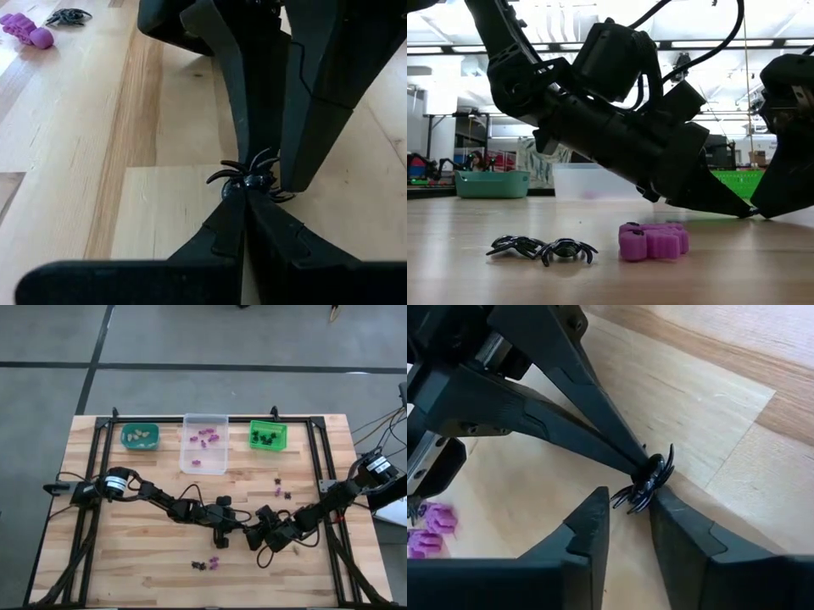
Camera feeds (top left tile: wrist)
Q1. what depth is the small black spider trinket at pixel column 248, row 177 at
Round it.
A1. ~11 cm

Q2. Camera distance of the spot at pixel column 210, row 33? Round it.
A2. ~12 cm

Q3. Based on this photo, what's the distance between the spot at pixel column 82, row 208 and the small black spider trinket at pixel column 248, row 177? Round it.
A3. ~7 cm

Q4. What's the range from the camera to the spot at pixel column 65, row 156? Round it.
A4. ~13 cm

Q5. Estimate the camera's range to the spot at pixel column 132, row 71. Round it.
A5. ~18 cm

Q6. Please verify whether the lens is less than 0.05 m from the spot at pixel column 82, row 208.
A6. nope

